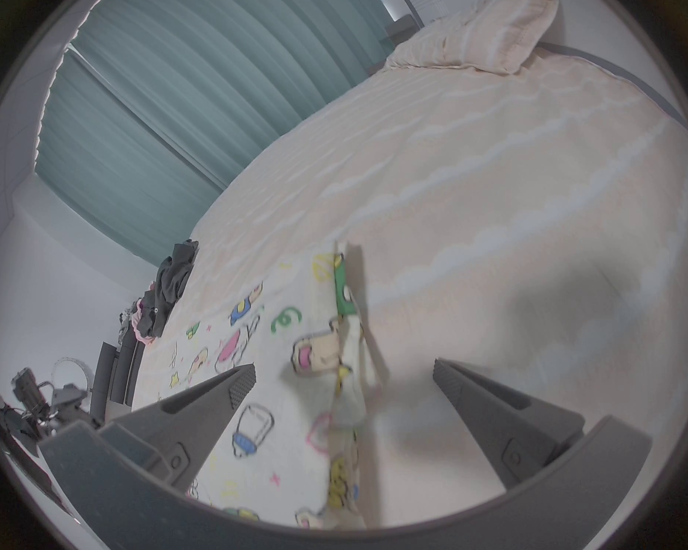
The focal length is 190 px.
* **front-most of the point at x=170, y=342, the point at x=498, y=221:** the point at x=498, y=221
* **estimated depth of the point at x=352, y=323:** 11cm
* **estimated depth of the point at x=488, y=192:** 11cm
